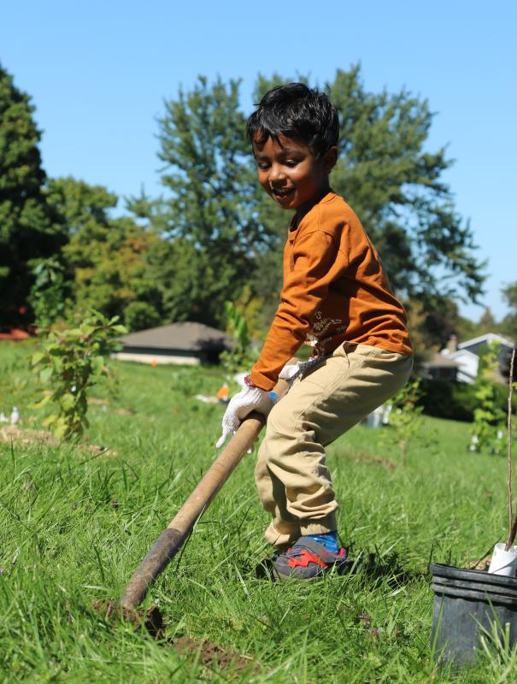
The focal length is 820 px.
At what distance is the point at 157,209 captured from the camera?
41.9 meters

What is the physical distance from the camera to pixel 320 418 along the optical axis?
3051 mm

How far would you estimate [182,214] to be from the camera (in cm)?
4156

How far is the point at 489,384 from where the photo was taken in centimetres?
1312

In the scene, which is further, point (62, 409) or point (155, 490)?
point (62, 409)

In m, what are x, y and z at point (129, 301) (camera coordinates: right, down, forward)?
(-8.53, -2.68, 54.47)

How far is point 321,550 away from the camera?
2994 mm

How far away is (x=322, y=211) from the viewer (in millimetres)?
3055

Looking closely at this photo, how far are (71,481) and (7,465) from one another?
1.08 feet

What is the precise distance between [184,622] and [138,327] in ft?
181

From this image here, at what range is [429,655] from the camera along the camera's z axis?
2400 millimetres

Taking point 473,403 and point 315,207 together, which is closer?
point 315,207

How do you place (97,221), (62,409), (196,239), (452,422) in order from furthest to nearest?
(97,221), (196,239), (452,422), (62,409)

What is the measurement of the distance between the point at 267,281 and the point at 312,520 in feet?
126

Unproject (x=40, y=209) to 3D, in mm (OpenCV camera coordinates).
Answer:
(-9826, -5953, 37156)

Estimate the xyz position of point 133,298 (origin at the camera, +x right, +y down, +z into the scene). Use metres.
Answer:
(-8.26, -2.86, 54.56)

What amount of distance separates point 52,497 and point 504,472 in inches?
297

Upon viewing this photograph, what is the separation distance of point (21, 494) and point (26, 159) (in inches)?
1447

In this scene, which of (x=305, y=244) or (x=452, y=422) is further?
(x=452, y=422)

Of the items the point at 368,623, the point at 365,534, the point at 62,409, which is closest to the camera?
the point at 368,623

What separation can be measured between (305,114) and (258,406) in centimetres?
110

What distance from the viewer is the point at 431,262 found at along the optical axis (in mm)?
40625

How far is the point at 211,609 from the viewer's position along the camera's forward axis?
8.10 feet
